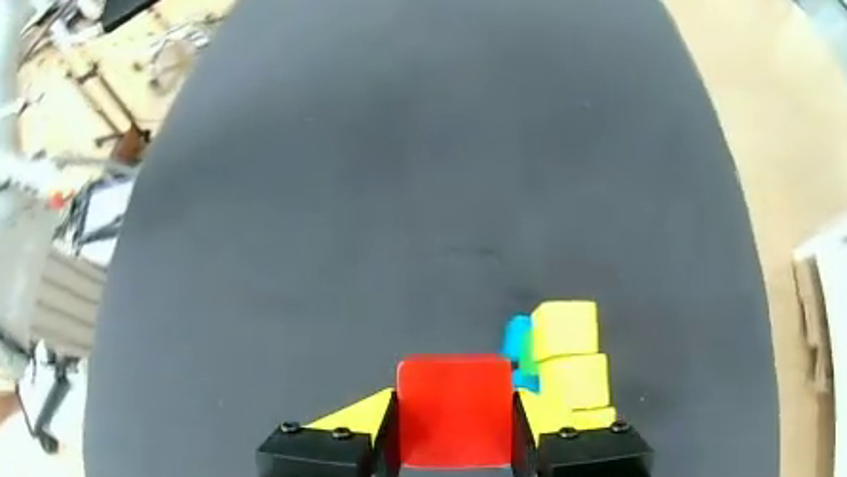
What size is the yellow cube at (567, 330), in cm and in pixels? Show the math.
Physical span ~ 3.7 cm
Opposite edges: (532, 330), (597, 330)
Span in pixels = 597 - 532 = 65 px
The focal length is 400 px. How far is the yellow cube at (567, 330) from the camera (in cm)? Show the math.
Distance = focal length * physical span / span in pixels = 400 * 3.7 / 65 = 22.8 cm
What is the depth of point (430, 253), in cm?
32.2
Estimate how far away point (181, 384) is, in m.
0.258
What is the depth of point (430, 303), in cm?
30.6
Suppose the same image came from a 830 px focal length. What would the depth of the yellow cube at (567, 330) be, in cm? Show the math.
Distance = focal length * physical span / span in pixels = 830 * 3.7 / 65 = 47.2 cm
